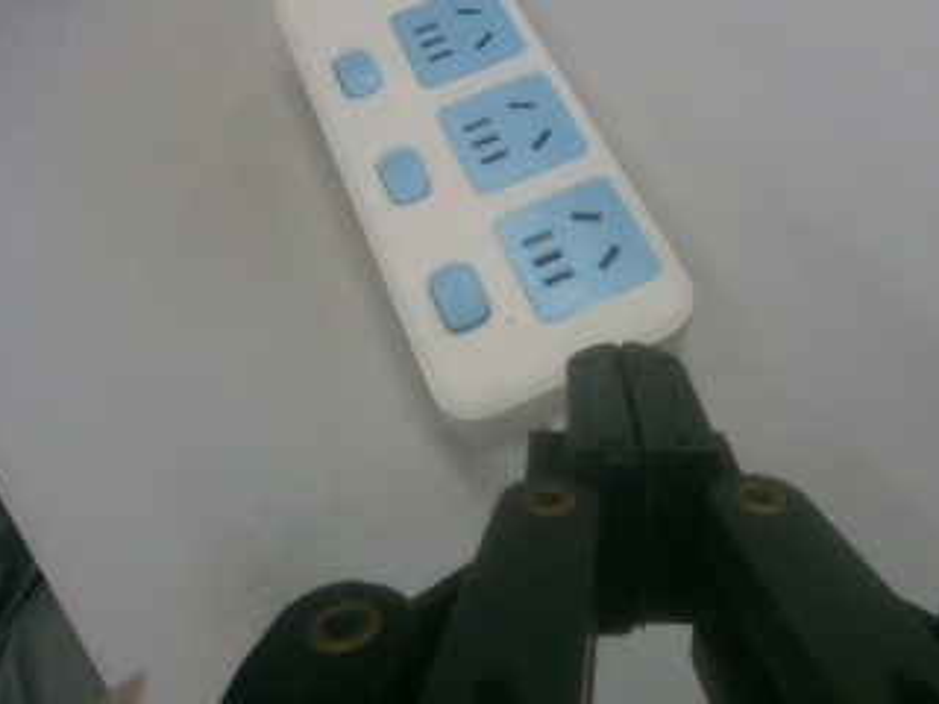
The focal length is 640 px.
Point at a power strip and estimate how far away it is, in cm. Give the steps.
Pixel: (500, 189)
Endpoints: (362, 221), (592, 123)
Apparent size = √((592 − 362)² + (221 − 123)²) = 250 px
Physical size ≈ 6.9 cm
Depth = focal length × physical size ÷ apparent size = 640 × 6.9 ÷ 250 = 17.7 cm
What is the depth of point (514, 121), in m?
0.18
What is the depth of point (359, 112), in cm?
18.6
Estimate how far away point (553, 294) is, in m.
0.16
